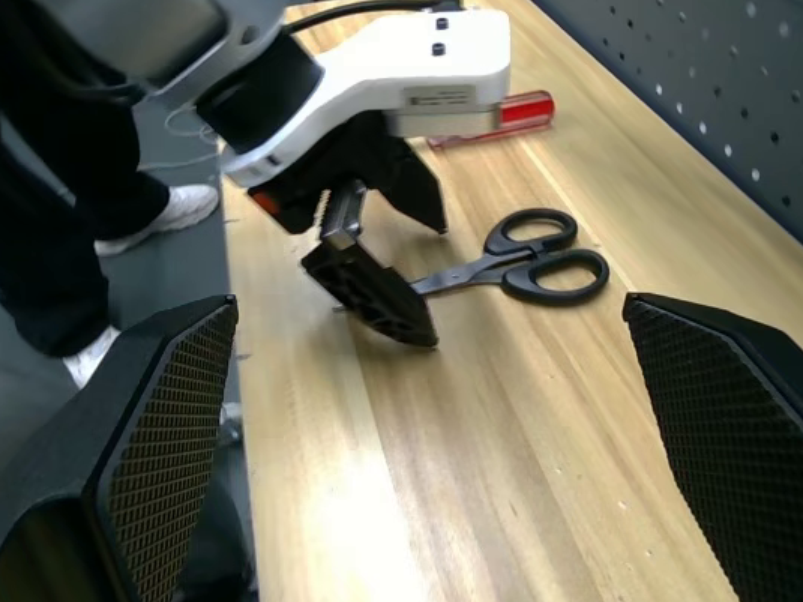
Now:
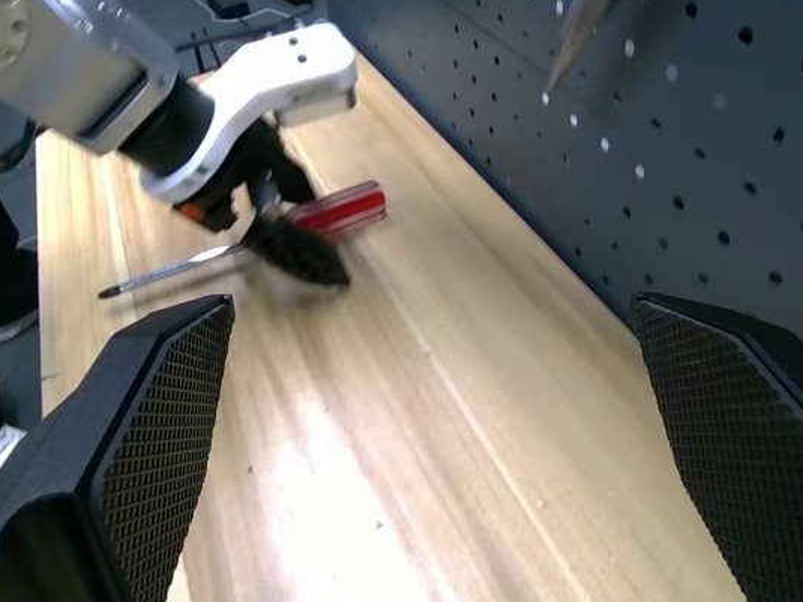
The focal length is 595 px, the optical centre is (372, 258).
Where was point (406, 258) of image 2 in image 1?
[571, 166]
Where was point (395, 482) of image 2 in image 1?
[564, 347]
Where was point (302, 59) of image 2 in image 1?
moved
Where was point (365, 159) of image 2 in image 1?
[527, 78]
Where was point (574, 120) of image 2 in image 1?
[784, 29]
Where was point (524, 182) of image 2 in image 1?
[701, 106]
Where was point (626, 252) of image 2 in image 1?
out of view
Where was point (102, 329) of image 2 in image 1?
hidden
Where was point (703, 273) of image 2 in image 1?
out of view
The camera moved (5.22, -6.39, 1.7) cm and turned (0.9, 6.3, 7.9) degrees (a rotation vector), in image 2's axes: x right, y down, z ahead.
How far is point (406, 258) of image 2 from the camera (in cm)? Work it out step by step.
Same point in image 1: (571, 166)
Lens distortion: small
Without the rotation = (571, 166) rotated by (-0.9, -6.3, -7.9) degrees = (487, 157)
Disparity in y = 157 - 258 = -101 px
Pixels from centre = 157 - 258 = -101 px
Depth = (focal length * move down - pixels from centre * move ahead) / disparity = (595 * (-6.39) - (-101) * 1.7) / (-101) = (-3802.05 - (-171.7)) / (-101) = -3630.35 / (-101) = 35.9 cm
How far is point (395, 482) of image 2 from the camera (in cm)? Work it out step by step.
Same point in image 1: (564, 347)
Lens distortion: small
Without the rotation = (564, 347) rotated by (-0.9, -6.3, -7.9) degrees = (505, 332)
Disparity in y = 332 - 482 = -150 px
Pixels from centre = 332 - 258 = 74 px
Depth = (focal length * move down - pixels from centre * move ahead) / disparity = (595 * (-6.39) - 74 * 1.7) / (-150) = (-3802.05 - 125.8) / (-150) = -3927.85 / (-150) = 26.2 cm
